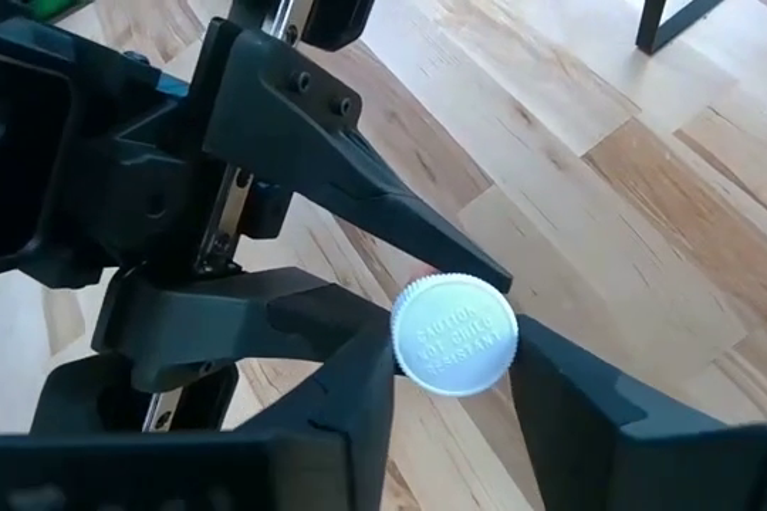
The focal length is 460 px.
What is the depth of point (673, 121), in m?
0.24
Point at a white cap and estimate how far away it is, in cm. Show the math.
Position in the image: (456, 334)
Edges: (392, 334), (517, 334)
Size in pixels = 517 - 392 = 125 px
True size ≈ 2.6 cm
Depth = focal length × true size / size in pixels = 460 × 2.6 / 125 = 9.6 cm
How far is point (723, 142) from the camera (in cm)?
23.0
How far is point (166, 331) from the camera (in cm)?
11.1
